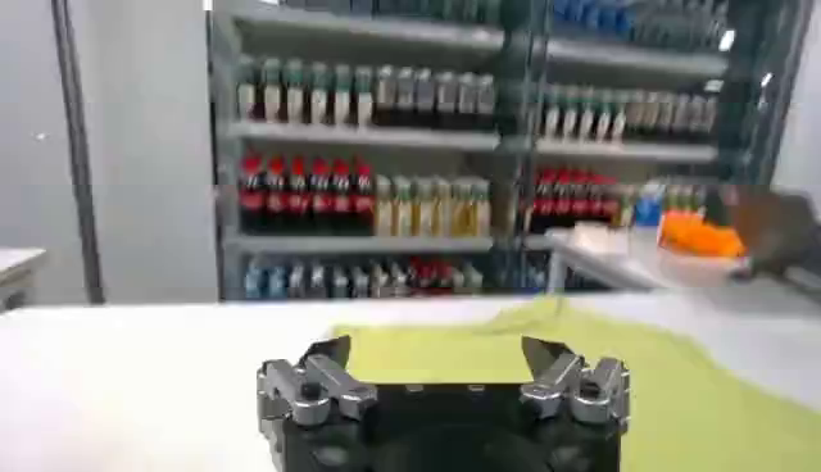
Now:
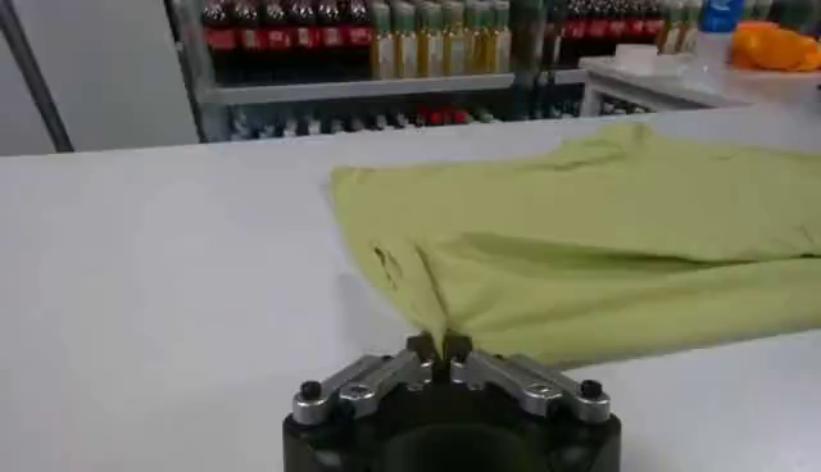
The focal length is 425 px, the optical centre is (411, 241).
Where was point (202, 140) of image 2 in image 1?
[219, 284]
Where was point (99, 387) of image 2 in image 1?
out of view
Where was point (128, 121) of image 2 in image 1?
[156, 252]
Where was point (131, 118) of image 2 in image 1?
[159, 250]
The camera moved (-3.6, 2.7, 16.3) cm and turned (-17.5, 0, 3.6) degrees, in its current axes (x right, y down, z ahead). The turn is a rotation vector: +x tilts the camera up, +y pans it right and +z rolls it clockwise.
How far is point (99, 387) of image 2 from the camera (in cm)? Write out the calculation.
In image 1: out of view, so can't triangulate
Estimated depth ≈ 20.0 cm
